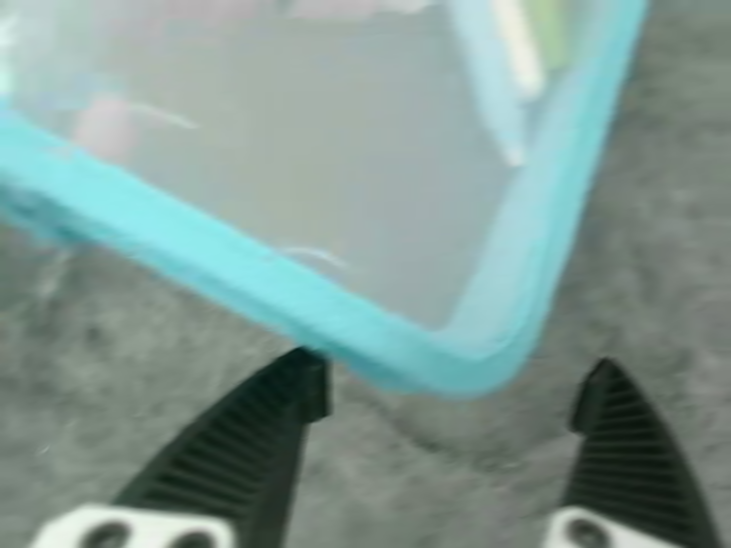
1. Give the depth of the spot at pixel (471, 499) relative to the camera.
0.197m or so.
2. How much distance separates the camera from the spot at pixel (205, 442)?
Depth: 0.091m.
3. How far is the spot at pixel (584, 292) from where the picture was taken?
I'd say 0.194m.
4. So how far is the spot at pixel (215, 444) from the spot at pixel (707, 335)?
roughly 0.191m
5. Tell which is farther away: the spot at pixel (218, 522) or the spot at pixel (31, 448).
I'd go with the spot at pixel (31, 448).
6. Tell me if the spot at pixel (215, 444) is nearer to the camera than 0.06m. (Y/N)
N
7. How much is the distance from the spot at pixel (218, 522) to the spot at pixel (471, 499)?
Close to 0.146m.
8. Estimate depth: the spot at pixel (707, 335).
I'd estimate 0.201m.
